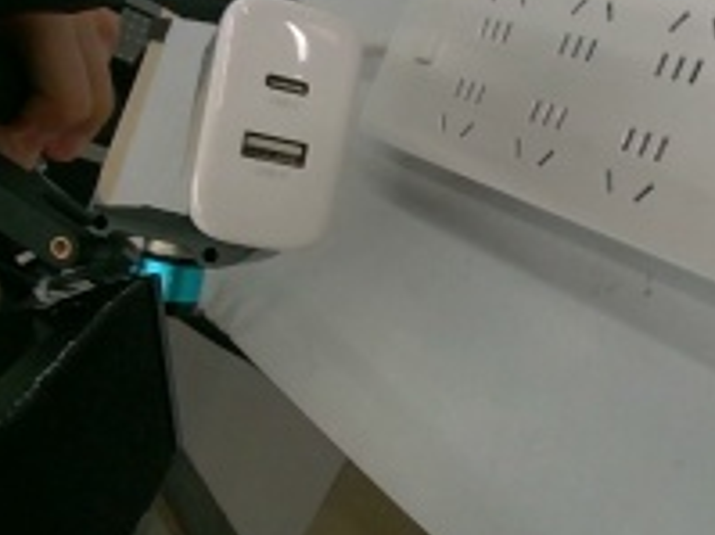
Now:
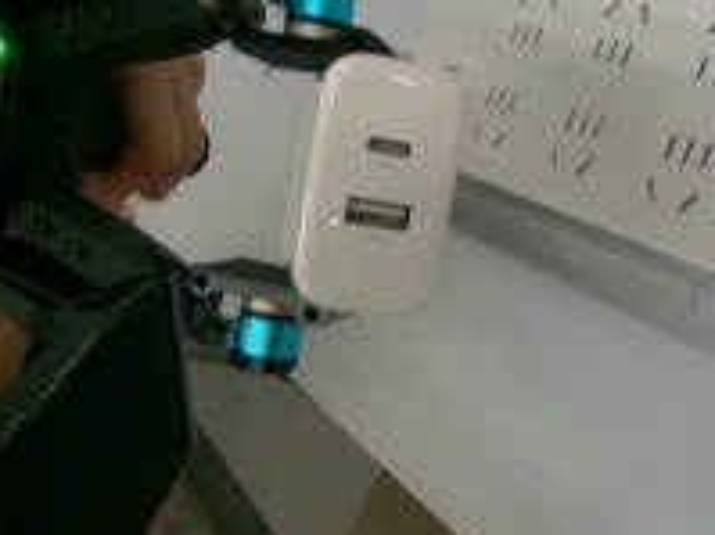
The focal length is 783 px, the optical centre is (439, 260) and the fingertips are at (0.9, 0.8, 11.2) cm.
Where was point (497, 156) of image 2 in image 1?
[463, 145]
